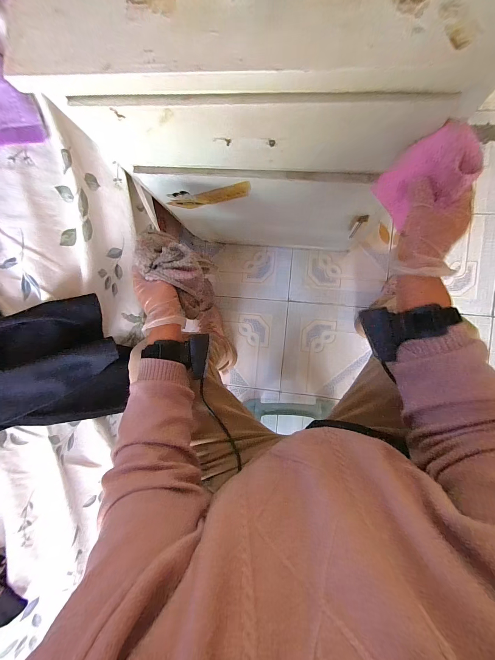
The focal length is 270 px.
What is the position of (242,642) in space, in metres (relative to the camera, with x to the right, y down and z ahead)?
(-0.003, 0.179, 0.153)

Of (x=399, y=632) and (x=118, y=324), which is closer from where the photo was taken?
(x=399, y=632)

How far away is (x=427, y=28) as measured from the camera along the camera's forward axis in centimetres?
22.2

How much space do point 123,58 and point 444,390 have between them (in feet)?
1.55

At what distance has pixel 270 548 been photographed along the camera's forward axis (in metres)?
0.21

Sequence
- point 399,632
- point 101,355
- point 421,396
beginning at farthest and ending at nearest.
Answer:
point 101,355 > point 421,396 > point 399,632

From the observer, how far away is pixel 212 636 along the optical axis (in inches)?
5.94

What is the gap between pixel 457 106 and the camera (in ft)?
0.89

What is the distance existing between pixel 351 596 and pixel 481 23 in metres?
0.43

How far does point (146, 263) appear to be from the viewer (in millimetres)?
404

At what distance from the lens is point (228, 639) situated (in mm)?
152

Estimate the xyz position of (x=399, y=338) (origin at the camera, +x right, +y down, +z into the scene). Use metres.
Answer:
(0.186, 0.010, 0.327)

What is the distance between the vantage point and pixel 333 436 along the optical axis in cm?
30.5

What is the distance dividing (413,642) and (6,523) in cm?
56.8

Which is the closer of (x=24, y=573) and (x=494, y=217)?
(x=24, y=573)

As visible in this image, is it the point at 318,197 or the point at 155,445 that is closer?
the point at 155,445

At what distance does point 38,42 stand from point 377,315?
0.48m

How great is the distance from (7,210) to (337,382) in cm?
86.8

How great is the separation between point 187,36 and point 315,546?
0.45m

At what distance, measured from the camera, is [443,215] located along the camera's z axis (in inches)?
11.47

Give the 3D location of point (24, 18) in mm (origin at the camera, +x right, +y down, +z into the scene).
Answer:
(-236, -330, 282)

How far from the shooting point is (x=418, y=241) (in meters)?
0.30

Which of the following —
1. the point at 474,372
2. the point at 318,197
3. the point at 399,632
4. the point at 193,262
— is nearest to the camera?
the point at 399,632
